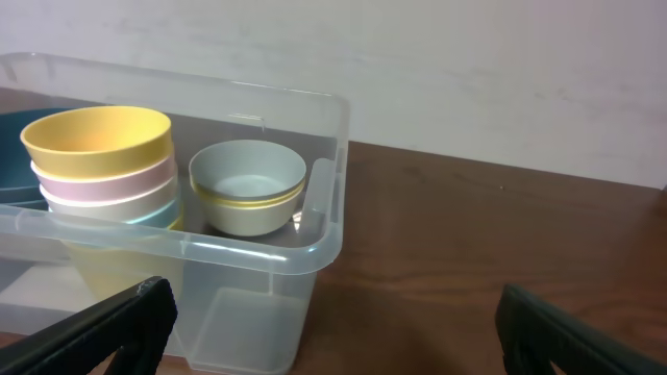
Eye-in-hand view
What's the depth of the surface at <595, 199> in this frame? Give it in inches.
That's 21.4 inches.
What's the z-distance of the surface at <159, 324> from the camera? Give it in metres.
The surface at <159, 324> sits about 0.092 metres away.
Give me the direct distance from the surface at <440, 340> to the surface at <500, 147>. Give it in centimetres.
42.7 centimetres
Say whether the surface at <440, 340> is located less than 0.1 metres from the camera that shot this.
nope
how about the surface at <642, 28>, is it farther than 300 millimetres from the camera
yep
